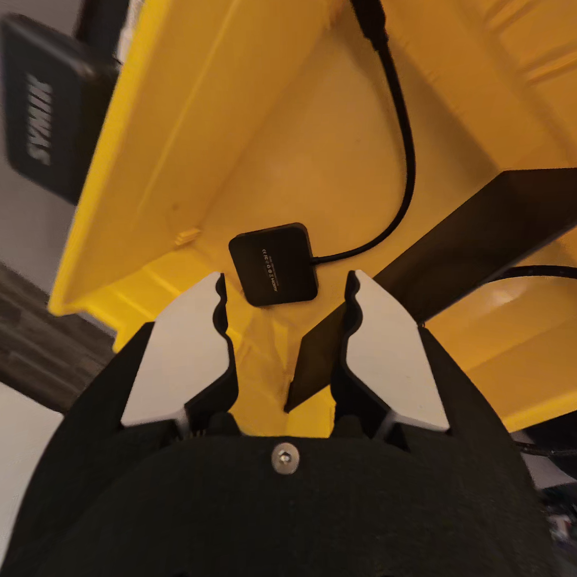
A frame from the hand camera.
What's the range from the camera to the surface at <387, 436>? -> ~6.3 cm
Give me the depth of the surface at <185, 121>. -> ~10.0 cm
Please give distance of the surface at <331, 297> from the surface at <307, 260>. -> ~4.5 cm
Identify the one closer to the camera: the surface at <322, 4> or the surface at <307, 260>. -> the surface at <322, 4>
Please report the distance between the lens and the surface at <331, 297>. -> ~20.7 cm
Q: distance between the surface at <195, 107> and the surface at <322, 4>? -> ~8.4 cm
Any idea how far the surface at <127, 461> is from the surface at <387, 436>? -> ~6.1 cm
The surface at <195, 107> vs the surface at <127, 461>, which is nearer the lens? -> the surface at <127, 461>
